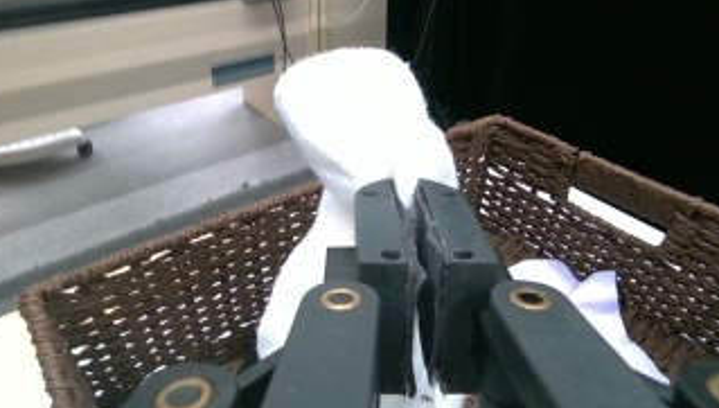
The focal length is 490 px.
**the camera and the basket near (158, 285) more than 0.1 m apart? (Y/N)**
Y

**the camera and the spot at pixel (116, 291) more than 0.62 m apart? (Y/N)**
N

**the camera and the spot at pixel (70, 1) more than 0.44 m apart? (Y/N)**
Y

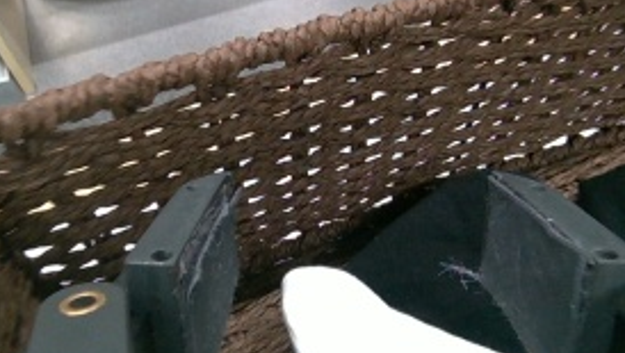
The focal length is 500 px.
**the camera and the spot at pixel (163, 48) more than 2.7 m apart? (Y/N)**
N

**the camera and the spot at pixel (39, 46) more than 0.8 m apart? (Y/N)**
Y

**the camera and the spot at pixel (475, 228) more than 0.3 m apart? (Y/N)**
N

